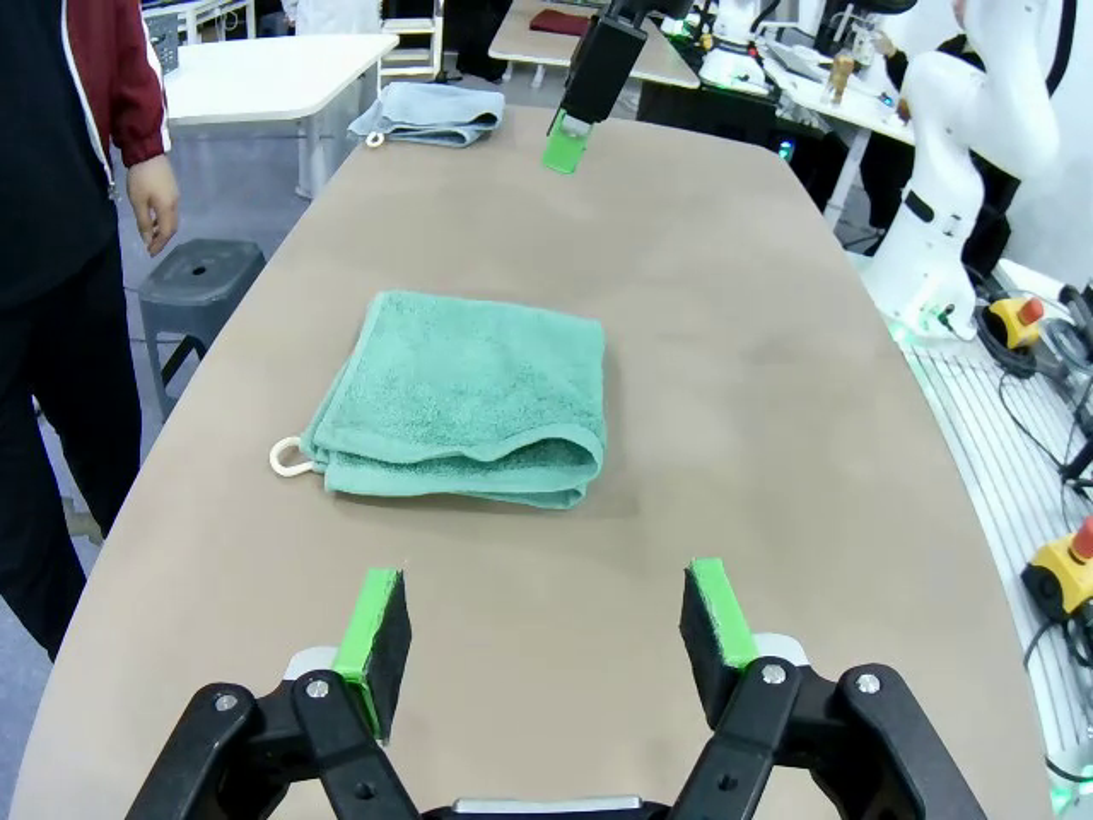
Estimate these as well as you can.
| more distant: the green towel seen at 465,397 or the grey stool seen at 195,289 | grey stool |
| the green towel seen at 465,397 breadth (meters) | 0.183 |
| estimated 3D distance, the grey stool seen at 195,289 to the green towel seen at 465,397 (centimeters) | 110.1 |
